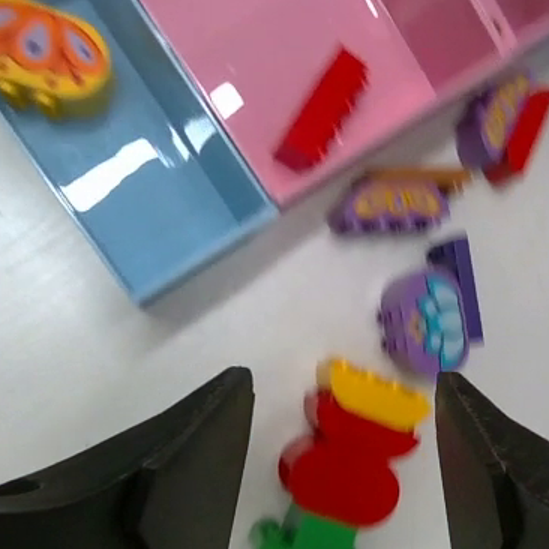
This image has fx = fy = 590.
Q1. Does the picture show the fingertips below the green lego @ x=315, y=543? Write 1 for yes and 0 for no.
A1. 0

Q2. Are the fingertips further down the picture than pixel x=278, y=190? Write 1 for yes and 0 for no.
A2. 1

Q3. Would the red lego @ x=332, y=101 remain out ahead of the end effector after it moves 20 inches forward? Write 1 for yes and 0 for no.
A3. 0

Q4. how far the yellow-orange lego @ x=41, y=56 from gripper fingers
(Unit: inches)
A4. 9.0 inches

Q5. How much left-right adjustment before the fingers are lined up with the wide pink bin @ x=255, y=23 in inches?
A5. 2.2 inches to the left

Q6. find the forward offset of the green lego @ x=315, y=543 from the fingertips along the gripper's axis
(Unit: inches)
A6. 0.8 inches

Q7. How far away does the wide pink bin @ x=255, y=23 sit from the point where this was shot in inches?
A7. 13.1 inches

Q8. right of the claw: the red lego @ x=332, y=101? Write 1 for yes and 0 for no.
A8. 0

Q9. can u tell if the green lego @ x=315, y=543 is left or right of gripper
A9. Left

